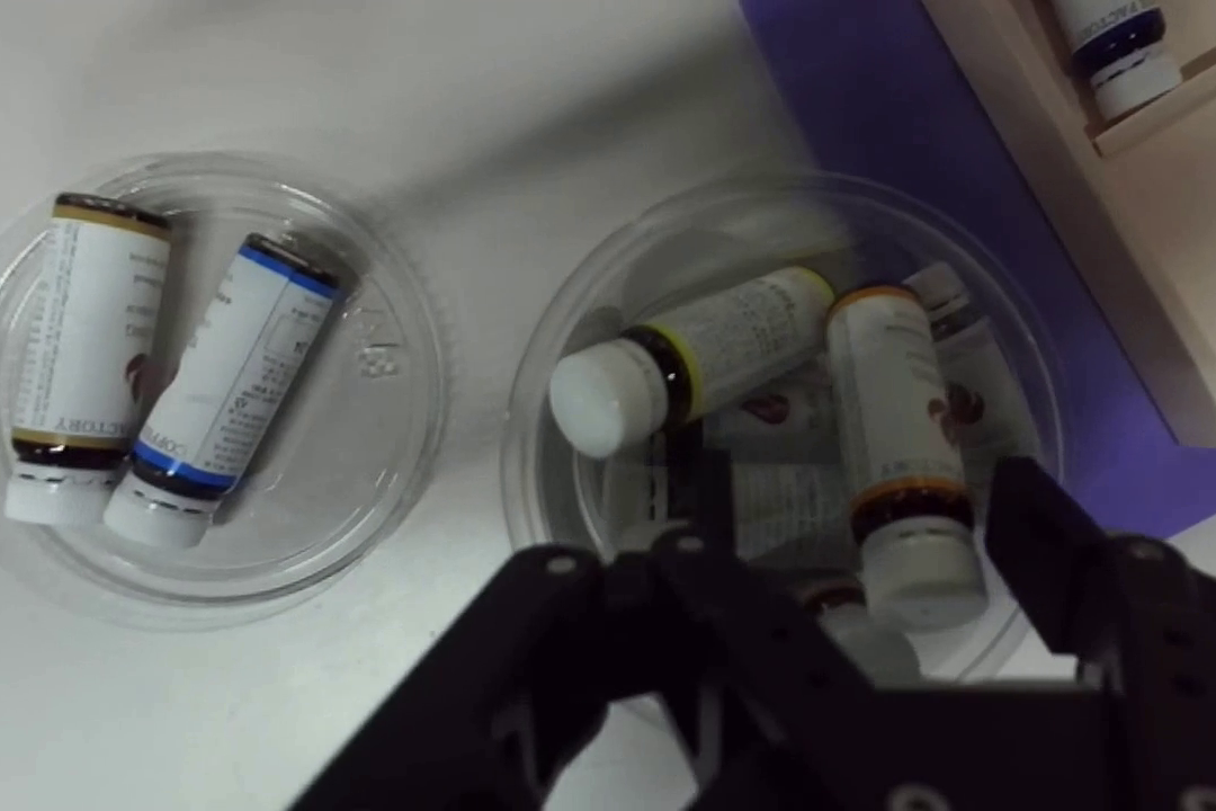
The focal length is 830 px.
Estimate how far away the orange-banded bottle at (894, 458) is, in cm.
16.2
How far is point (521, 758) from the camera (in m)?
0.093
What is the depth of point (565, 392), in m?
0.163
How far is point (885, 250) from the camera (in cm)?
24.1
